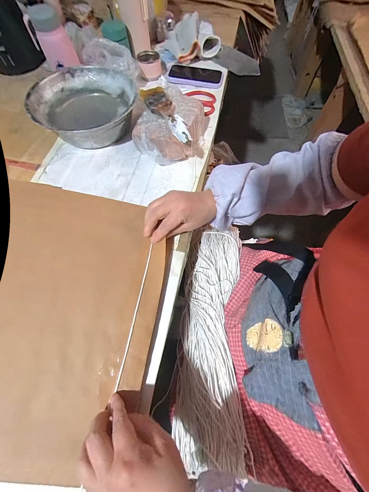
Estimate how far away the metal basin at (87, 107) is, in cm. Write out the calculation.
Edges: (23, 104), (134, 104)
Actual size ~ 25.6 cm
Size in the image = 134 - 23 = 111 px
Focal length ~ 200 px
Distance = focal length * actual size / size in the image = 200 * 25.6 / 111 = 46.1 cm
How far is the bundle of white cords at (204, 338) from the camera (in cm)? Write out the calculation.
Edges: (201, 232), (212, 469)
Actual size ~ 44.7 cm
Size in the image = sqrt((212 - 201)**2 + (469 - 232)**2) = 237 px
Distance = focal length * actual size / size in the image = 200 * 44.7 / 237 = 37.7 cm
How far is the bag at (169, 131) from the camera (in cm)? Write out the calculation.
Edges: (197, 99), (155, 162)
Actual size ~ 16.6 cm
Size in the image = sqrt((197 - 155)**2 + (162 - 99)**2) = 76 px
Distance = focal length * actual size / size in the image = 200 * 16.6 / 76 = 43.7 cm
